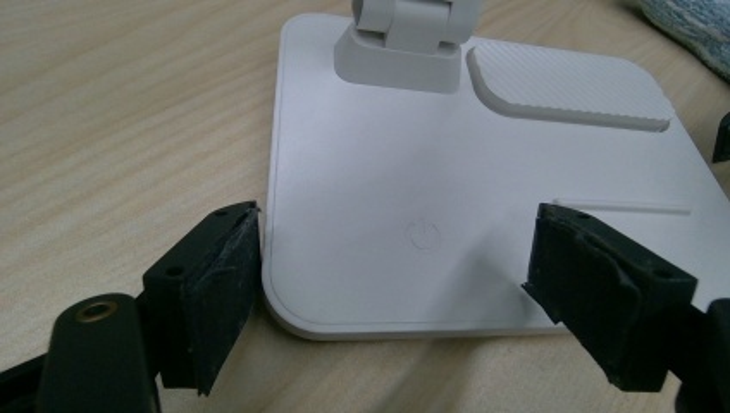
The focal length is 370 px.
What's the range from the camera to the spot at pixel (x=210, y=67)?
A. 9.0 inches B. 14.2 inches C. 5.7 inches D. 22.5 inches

C

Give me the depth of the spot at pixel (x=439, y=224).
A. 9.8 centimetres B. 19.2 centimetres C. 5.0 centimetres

A

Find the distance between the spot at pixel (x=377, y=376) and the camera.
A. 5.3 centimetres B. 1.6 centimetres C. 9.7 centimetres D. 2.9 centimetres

C

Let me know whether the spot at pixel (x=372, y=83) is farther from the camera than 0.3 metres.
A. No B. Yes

A

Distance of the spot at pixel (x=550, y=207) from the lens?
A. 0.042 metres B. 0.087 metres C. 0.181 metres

B

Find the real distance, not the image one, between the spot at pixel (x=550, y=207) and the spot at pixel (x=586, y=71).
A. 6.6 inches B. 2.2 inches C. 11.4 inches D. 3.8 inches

D

